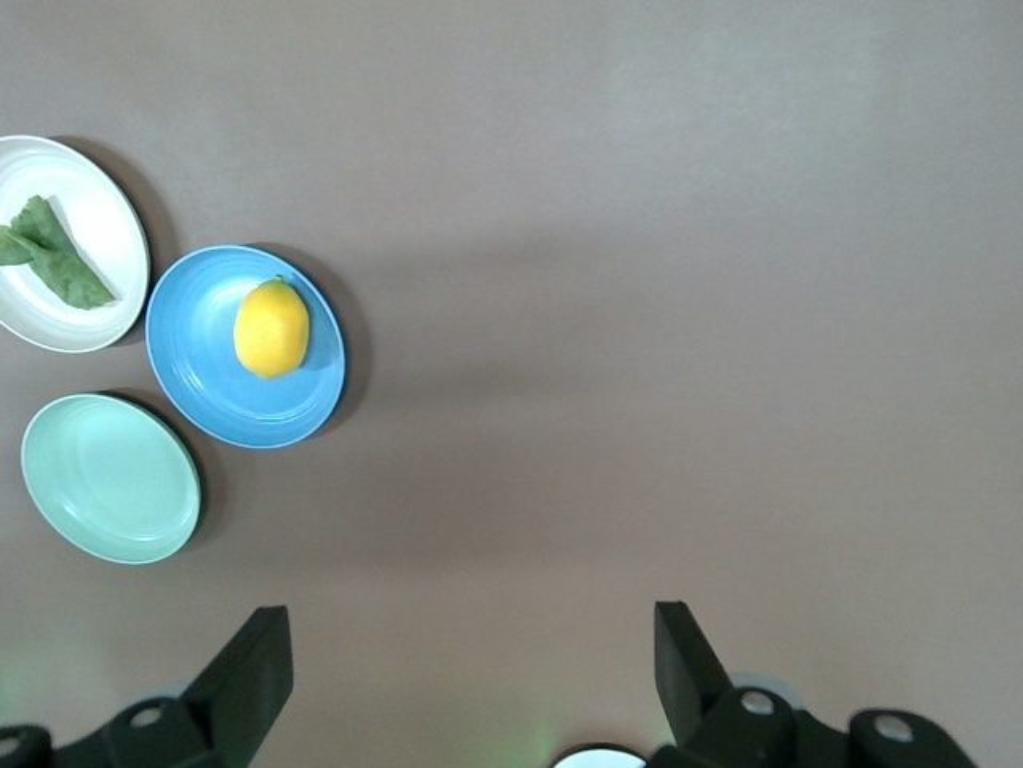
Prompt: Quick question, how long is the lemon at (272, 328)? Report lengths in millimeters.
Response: 87 millimeters

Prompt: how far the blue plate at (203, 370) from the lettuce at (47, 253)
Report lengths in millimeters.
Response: 175 millimeters

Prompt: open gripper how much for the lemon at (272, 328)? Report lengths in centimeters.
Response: 6.1 centimeters

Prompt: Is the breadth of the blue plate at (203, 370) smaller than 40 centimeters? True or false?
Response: True

